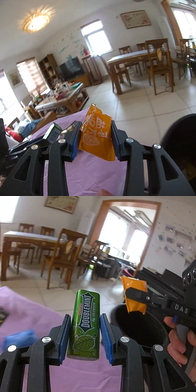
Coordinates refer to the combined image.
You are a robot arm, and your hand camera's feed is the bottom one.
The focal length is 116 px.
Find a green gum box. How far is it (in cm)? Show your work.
Position in the image: (86, 326)
Endpoints: (71, 323), (99, 327)
Apparent size = √((99 − 71)² + (327 − 323)²) = 28 px
True size ≈ 3.3 cm
Distance from the camera = focal length × true size / apparent size = 116 × 3.3 / 28 = 13.7 cm
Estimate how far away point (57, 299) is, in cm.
172.6
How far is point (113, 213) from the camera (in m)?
3.654
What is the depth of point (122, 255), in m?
4.032
